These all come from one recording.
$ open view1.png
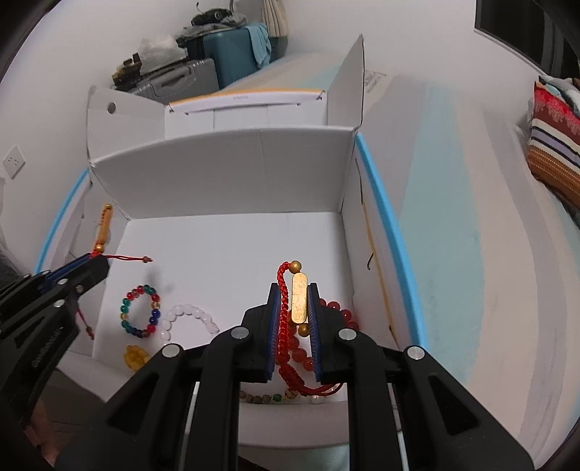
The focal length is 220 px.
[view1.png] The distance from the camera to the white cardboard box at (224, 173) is 9.0 inches.
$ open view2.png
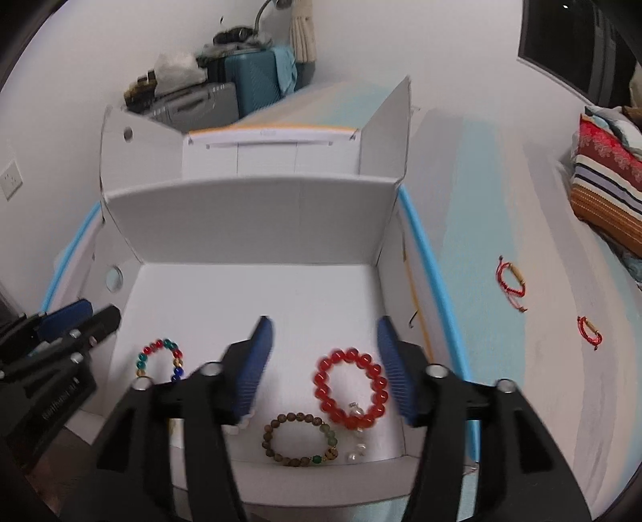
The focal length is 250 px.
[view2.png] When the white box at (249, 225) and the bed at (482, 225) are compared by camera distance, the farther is the bed.
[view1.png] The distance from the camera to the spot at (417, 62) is 27.7 inches.
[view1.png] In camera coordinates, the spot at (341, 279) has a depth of 9.1 inches.
